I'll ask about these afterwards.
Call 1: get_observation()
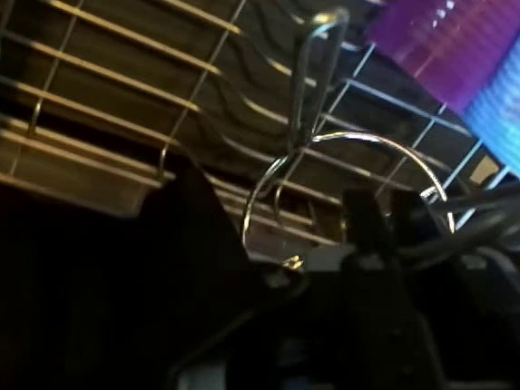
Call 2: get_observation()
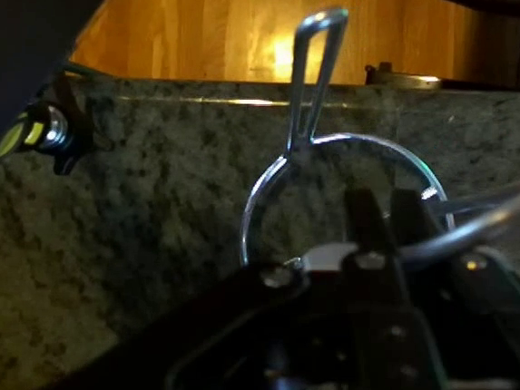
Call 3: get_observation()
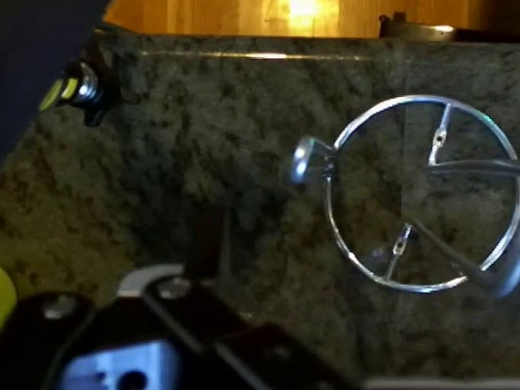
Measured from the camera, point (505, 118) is 42cm away.
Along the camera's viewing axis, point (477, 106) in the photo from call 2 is 41cm out.
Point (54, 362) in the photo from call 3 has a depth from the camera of 10cm.
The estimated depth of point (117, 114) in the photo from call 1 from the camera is 41cm.
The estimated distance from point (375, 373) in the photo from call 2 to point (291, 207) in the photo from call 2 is 33cm.
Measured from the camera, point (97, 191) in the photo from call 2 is 43cm away.
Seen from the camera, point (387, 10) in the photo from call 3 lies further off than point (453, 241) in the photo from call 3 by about 89cm.
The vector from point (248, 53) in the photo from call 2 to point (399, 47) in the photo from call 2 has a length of 30cm.
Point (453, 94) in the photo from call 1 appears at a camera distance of 36cm.
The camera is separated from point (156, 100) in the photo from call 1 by 41cm.
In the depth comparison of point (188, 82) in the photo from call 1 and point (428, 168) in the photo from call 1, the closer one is point (188, 82) in the photo from call 1.
